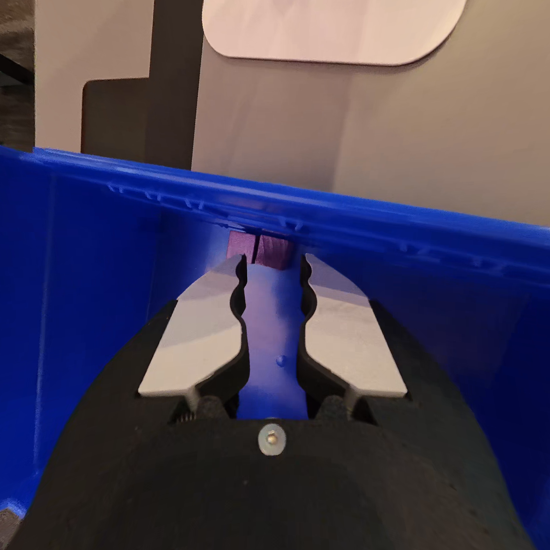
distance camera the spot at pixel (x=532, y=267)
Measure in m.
0.073
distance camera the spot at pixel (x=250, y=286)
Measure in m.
0.186
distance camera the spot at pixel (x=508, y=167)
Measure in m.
0.136
